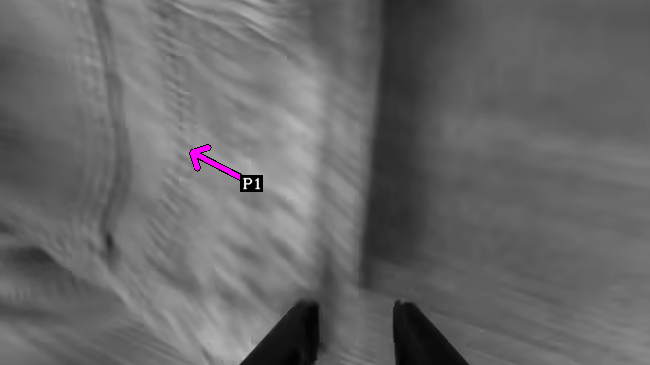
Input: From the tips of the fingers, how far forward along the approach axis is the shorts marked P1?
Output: Roughly 11.7 cm ahead of the tips.
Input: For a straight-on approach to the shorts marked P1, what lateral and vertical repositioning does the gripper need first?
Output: Go 9.1 cm to the left and 0.4 cm up.
